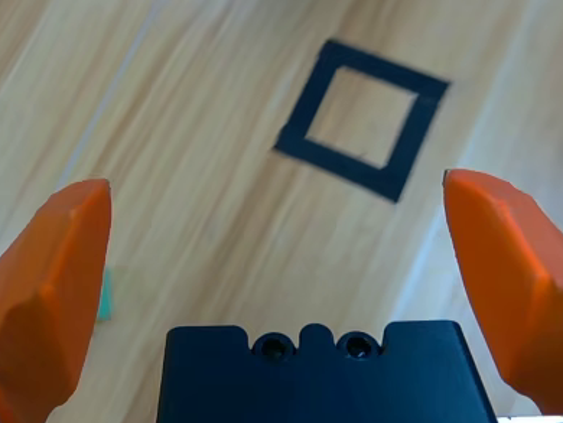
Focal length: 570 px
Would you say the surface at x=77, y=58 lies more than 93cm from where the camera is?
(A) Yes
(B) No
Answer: B
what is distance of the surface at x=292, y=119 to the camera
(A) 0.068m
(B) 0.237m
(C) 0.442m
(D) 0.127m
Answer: C
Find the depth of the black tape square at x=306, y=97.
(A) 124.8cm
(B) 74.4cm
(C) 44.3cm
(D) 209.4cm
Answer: C
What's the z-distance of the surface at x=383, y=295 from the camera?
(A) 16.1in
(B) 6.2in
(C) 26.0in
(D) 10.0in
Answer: A
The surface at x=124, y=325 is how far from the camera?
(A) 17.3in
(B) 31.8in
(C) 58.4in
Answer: A
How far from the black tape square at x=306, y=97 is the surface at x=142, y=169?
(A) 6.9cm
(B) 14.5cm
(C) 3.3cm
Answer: B
